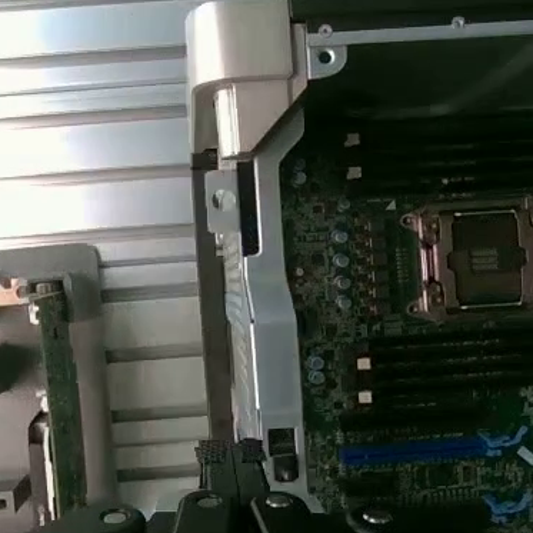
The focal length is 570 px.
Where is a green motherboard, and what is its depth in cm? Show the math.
Position in the image: (473, 260)
Edge pixels: (470, 120), (470, 517)
Size in the image = 517 - 120 = 397 px
True size: about 25.3 cm
Distance = focal length * true size / size in the image = 570 * 25.3 / 397 = 36.3 cm
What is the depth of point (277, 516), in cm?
10.3
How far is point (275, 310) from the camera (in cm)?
20.8
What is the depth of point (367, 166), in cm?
35.4
